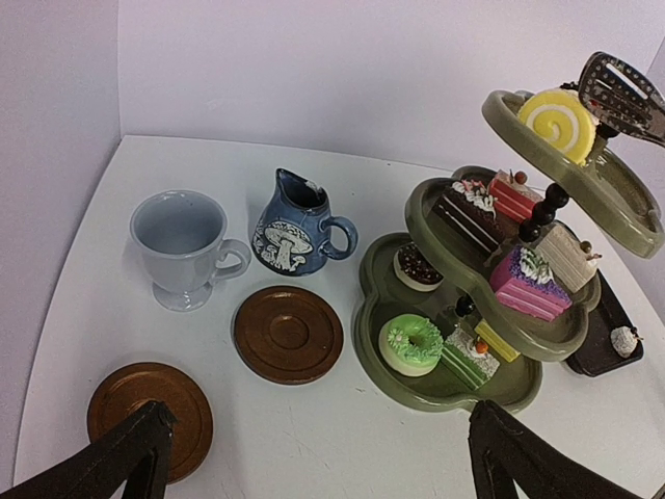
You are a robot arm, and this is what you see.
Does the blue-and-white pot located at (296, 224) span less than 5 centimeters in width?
No

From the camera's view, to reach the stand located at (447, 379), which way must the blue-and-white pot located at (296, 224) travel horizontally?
Right

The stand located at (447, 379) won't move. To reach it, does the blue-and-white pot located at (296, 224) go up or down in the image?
Down

